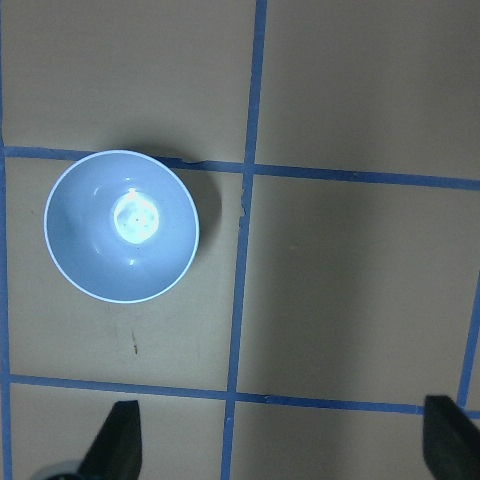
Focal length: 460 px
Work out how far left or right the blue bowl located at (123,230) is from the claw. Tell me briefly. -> Probably 13.1 cm left.
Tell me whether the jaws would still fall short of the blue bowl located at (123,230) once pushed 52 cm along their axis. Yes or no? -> No
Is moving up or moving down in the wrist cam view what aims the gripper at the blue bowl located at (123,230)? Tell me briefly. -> Needs to go up.
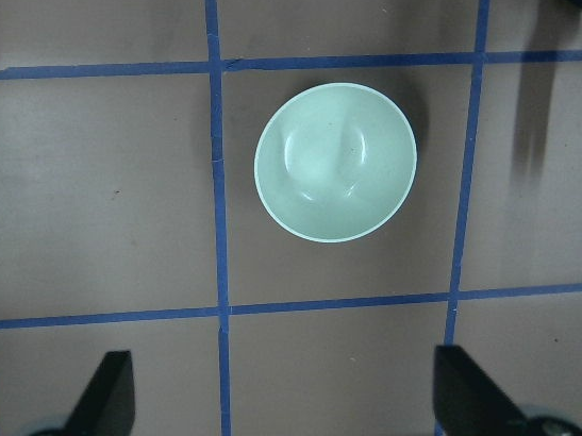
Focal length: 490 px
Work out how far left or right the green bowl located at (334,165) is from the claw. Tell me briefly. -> Probably 7.1 cm right.
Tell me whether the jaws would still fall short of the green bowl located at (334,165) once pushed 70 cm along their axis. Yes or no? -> No
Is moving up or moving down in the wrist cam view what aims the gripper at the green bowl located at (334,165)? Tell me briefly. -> Needs to go up.
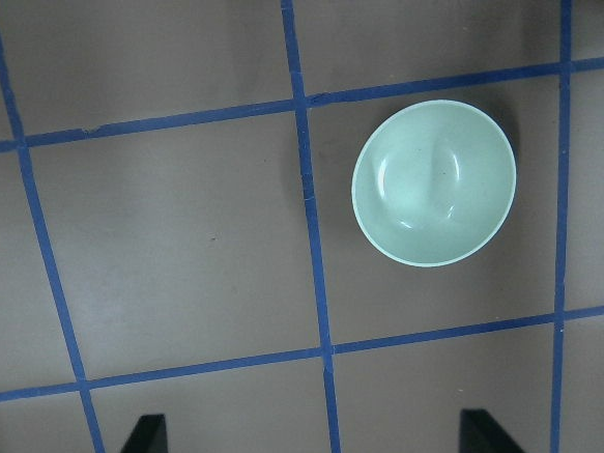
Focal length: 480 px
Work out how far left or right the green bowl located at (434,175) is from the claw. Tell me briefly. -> Probably 13.2 cm right.
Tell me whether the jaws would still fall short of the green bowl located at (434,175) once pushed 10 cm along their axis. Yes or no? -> Yes
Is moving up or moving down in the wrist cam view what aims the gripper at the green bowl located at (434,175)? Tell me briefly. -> Needs to go up.
